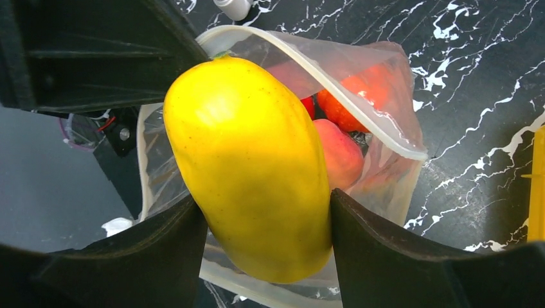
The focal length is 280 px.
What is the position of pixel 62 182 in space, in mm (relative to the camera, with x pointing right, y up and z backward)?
(-377, -46, -494)

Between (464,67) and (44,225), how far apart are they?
68.8cm

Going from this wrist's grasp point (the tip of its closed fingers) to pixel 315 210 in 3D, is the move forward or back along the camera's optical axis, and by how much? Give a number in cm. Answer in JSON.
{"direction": "back", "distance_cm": 3.2}

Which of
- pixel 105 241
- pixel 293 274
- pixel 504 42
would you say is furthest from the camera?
pixel 504 42

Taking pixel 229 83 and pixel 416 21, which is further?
pixel 416 21

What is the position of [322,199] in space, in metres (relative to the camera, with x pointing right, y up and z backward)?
(0.021, -0.019, -0.120)

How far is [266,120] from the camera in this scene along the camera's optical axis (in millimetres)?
96

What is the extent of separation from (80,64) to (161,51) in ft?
0.10

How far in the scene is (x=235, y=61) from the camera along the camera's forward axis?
0.10 meters

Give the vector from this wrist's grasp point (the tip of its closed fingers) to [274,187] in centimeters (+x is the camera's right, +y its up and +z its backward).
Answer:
(0.8, 0.6, 4.5)

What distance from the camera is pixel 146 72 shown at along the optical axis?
120mm

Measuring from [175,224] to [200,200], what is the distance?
19 mm

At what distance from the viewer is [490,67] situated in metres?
0.28

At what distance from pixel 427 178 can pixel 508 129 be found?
0.283 ft

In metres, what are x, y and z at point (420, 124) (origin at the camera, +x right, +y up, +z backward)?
(0.159, 0.035, -0.299)

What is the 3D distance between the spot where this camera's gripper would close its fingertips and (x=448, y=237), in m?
0.24

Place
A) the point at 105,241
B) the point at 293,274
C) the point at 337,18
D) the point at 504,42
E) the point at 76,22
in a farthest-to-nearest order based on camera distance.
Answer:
1. the point at 337,18
2. the point at 504,42
3. the point at 293,274
4. the point at 76,22
5. the point at 105,241

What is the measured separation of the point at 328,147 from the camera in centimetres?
24.5

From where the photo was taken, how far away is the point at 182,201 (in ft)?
0.39

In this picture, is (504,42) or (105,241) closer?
(105,241)

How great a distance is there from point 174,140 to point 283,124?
0.04 meters

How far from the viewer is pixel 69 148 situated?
1.622ft

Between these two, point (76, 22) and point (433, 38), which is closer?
point (76, 22)

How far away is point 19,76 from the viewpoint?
9.4cm

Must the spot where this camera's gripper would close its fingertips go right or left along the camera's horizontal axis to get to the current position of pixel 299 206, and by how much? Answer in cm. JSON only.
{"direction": "right", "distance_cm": 1.8}

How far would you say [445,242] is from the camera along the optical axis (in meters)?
0.28

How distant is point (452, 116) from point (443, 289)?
0.29 meters
